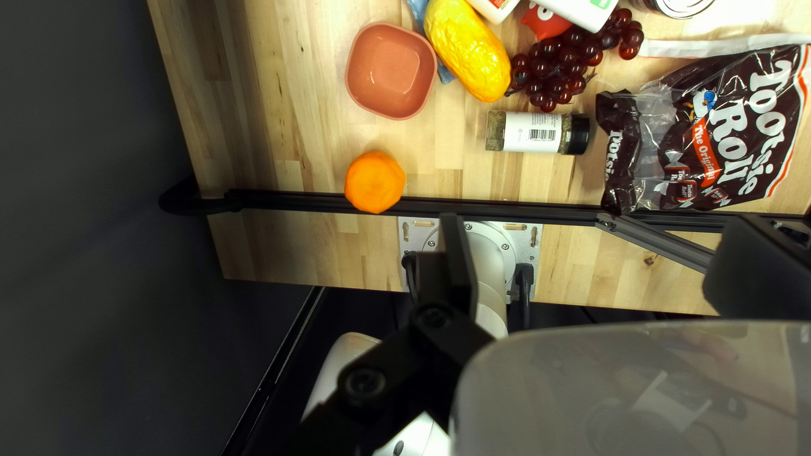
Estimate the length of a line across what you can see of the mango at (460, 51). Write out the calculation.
Real size: about 5.4 cm
Endpoints: (445, 65), (489, 28)
Apparent size = sqrt((489 - 445)^2 + (65 - 28)^2) = 57 px
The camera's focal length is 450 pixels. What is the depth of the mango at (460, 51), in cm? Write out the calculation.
Depth = focal length * real size / apparent size = 450 * 5.4 / 57 = 42.6 cm
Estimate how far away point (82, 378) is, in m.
0.495
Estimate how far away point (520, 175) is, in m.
0.546
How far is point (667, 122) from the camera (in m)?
0.447
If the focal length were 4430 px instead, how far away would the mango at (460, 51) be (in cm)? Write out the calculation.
Depth = focal length * real size / apparent size = 4430 * 5.4 / 57 = 419.7 cm
